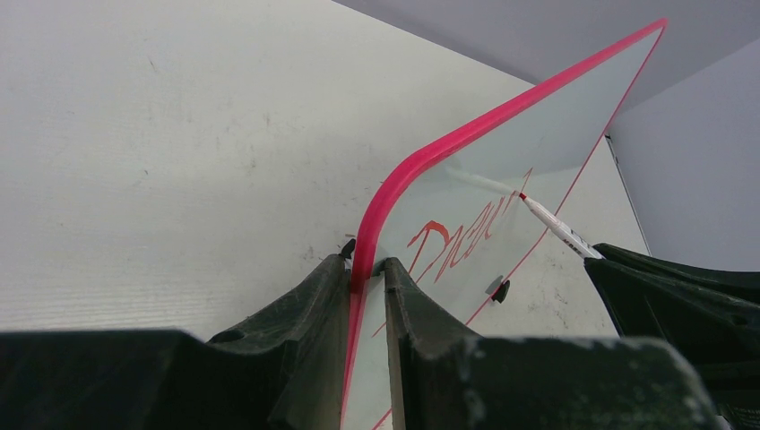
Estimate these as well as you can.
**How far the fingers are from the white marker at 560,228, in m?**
0.182 m

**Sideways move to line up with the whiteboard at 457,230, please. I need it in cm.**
right 4.5 cm

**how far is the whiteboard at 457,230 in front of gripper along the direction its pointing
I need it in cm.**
3.9 cm

